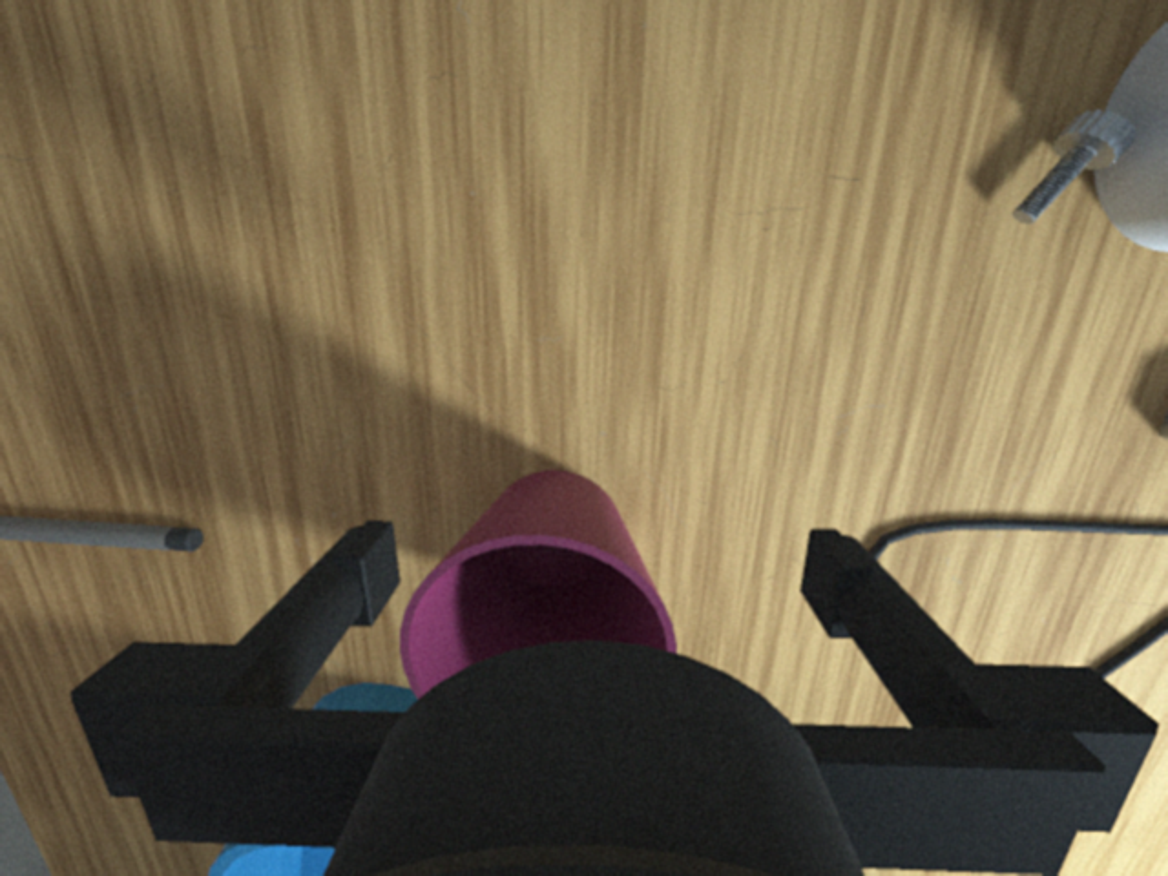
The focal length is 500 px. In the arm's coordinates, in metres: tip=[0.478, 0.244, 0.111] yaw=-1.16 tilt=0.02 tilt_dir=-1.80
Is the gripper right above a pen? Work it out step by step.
Pen: pixel (101, 533)
Where the gripper would land: (596, 437)
Gap right in the picture ≈ -0.225 m
Gap up in the picture ≈ -0.045 m
Picture right, in the arm's axes = (cos(yaw), sin(yaw)) = (cos(-1.16), sin(-1.16)) = (0.399, -0.917)
Picture up, in the arm's axes = (-sin(yaw), cos(yaw)) = (0.917, 0.399)
Move = gap right × picture right + gap up × picture up = -0.225 × (0.399, -0.917) + (-0.045) × (0.917, 0.399) = (-0.131, 0.188) m
Target = tip + move = (0.478, 0.244) + (-0.131, 0.188) = (0.347, 0.432) m
Distance to move = √((-0.131)² + 0.188²) = 0.229 m
Lined up (within 0.02 m)? 0.229 ≥ 0.02, so no
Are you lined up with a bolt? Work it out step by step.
Bolt: pixel (1075, 152)
Where the gripper would land: (596, 437)
Gap right in the picture ≈ 0.163 m
Gap up in the picture ≈ 0.108 m
Picture right, in the arm's axes = (cos(yaw), sin(yaw)) = (cos(-1.16), sin(-1.16)) = (0.399, -0.917)
Picture up, in the arm's axes = (-sin(yaw), cos(yaw)) = (0.917, 0.399)
Move = gap right × picture right + gap up × picture up = 0.163 × (0.399, -0.917) + 0.108 × (0.917, 0.399) = (0.164, -0.106) m
Target = tip + move = (0.478, 0.244) + (0.164, -0.106) = (0.642, 0.138) m
Distance to move = √(0.164² + (-0.106)²) = 0.195 m
Lined up (within 0.02 m)? 0.195 ≥ 0.02, so no
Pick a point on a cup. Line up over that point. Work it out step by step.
Cup: pixel (533, 583)
Where the gripper would land: (596, 437)
Gap right in the picture ≈ -0.029 m
Gap up in the picture ≈ -0.072 m
Picture right, in the arm's axes = (cos(yaw), sin(yaw)) = (cos(-1.16), sin(-1.16)) = (0.399, -0.917)
Picture up, in the arm's axes = (-sin(yaw), cos(yaw)) = (0.917, 0.399)
Move = gap right × picture right + gap up × picture up = -0.029 × (0.399, -0.917) + (-0.072) × (0.917, 0.399) = (-0.078, -0.002) m
Target = tip + move = (0.478, 0.244) + (-0.078, -0.002) = (0.400, 0.242) m
Distance to move = √((-0.078)² + (-0.002)²) = 0.078 m
Lined up before moving (within 0.02 m)? 0.078 ≥ 0.02, so no
